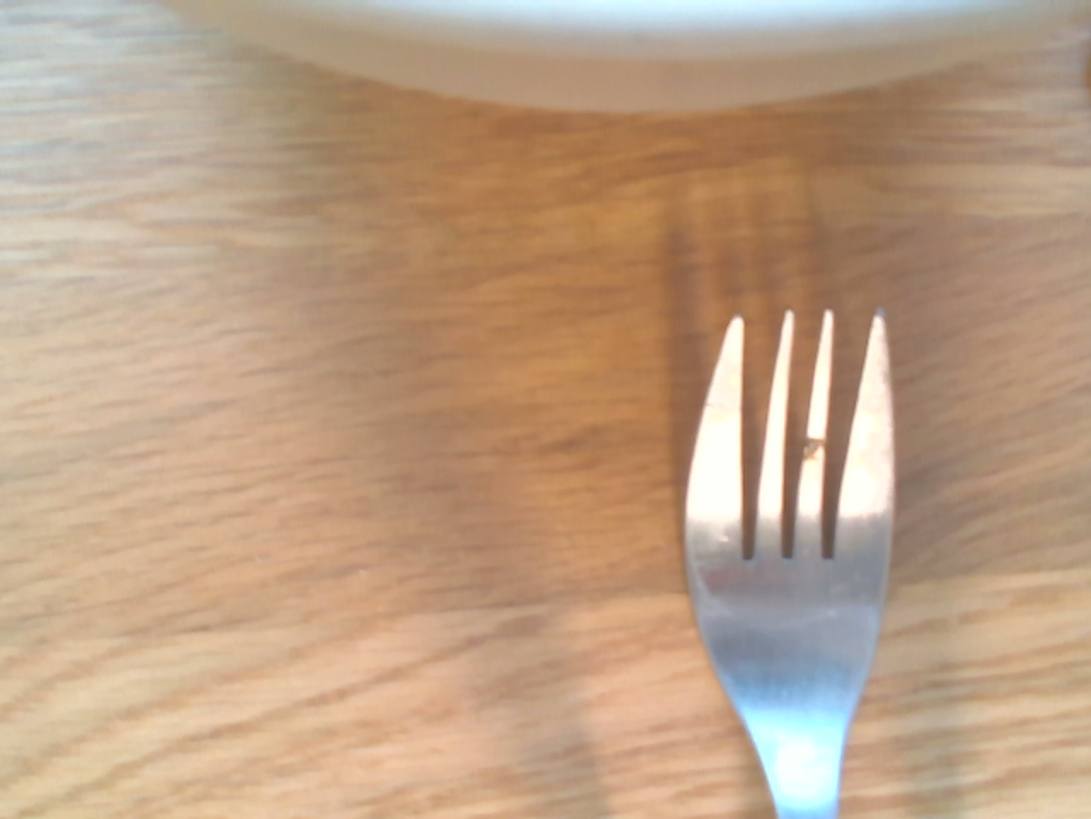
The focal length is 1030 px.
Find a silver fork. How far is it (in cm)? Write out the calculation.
Location: (790, 615)
Endpoints: (687, 564), (887, 564)
Apparent span = 887 - 687 = 200 px
True span: about 2.7 cm
Distance = focal length * true span / apparent span = 1030 * 2.7 / 200 = 13.9 cm
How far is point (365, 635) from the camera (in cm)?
14.0
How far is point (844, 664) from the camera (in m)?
0.141
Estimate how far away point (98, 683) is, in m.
0.139
